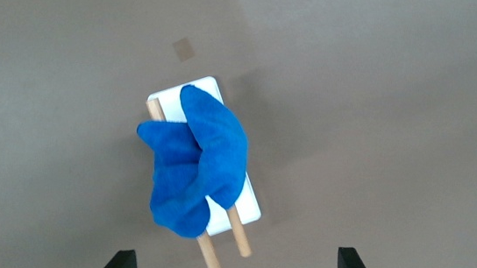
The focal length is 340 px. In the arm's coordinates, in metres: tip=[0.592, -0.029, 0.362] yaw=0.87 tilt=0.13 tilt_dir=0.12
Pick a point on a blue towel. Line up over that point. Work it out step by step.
Blue towel: pixel (194, 177)
Spot straight below the gripper: (232, 153)
Offset right in the picture ≈ -0.043 m
Offset up in the picture ≈ -0.030 m
Picture right, in the arm's axes = (cos(yaw), sin(yaw)) = (cos(0.87), sin(0.87)) = (0.645, 0.764)
Picture up, in the arm's axes = (-sin(yaw), cos(yaw)) = (-0.764, 0.645)
Move = offset right * picture right + offset up * picture up = -0.043 * (0.645, 0.764) + (-0.030) * (-0.764, 0.645) = (-0.005, -0.052) m
Target = tip + move = (0.592, -0.029) + (-0.005, -0.052) = (0.587, -0.081) m
Length of the move = sqrt((-0.005)^2 + (-0.052)^2) = 0.052 m
Lined up already (within 0.02 m)? 0.052 >= 0.02, so no
